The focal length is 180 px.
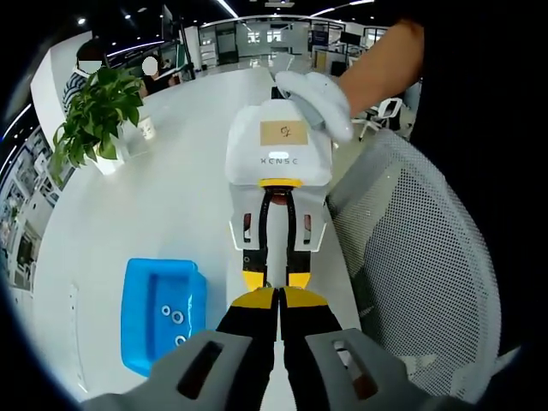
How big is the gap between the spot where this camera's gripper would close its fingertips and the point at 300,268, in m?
0.050

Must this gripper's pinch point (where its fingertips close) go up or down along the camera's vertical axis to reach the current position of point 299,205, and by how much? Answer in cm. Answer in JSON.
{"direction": "up", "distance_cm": 5.8}

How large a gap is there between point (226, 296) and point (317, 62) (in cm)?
575.5

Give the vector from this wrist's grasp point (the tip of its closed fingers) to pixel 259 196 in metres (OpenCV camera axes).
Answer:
(-0.019, -0.067, 0.044)

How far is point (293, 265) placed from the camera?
0.162 meters

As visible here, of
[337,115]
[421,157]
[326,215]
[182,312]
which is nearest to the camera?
[337,115]

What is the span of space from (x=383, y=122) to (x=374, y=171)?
2.136 m

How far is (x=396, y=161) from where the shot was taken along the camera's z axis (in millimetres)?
198

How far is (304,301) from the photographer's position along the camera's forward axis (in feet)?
0.274

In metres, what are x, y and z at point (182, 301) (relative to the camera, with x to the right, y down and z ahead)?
(-0.135, 0.137, 0.205)

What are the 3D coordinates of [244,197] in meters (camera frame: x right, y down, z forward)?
(-0.029, -0.007, 0.158)

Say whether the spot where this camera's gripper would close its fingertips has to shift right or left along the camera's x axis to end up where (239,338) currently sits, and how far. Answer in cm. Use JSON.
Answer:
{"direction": "left", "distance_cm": 1.7}

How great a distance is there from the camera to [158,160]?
1.354 feet

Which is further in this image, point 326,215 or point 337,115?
point 326,215

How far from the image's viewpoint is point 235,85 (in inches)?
32.23

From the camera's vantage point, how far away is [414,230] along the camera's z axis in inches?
6.92

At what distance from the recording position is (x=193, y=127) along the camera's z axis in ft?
1.687

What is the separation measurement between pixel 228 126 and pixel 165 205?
0.308 meters

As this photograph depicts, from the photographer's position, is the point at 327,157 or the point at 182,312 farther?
the point at 182,312

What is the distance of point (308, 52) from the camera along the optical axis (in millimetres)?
4186

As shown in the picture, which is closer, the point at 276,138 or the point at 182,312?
the point at 276,138

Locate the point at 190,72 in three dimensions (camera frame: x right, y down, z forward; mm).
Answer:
(-833, -1277, 1229)

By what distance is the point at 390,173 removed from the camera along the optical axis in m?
0.210

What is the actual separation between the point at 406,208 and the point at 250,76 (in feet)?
3.897

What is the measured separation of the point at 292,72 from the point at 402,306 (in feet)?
0.884

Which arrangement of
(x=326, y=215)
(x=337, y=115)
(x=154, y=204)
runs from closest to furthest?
1. (x=337, y=115)
2. (x=326, y=215)
3. (x=154, y=204)

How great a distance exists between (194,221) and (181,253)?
0.202 ft
